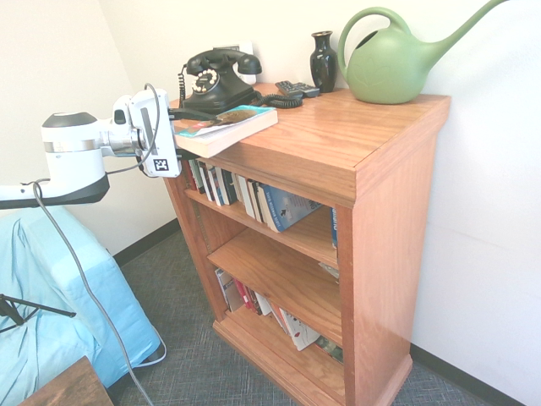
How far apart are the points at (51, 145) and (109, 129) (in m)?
0.117
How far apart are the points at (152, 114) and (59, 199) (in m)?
0.241
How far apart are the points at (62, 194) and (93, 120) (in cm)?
15.5
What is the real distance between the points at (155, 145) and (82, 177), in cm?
16.6
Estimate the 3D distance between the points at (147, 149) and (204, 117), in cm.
15.0
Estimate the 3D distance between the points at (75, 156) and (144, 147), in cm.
14.1
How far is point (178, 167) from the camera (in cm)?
78.1
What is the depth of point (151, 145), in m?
0.737
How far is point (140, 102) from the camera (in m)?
0.674
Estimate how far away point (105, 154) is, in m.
0.725
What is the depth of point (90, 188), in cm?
64.4
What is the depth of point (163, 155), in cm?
74.8
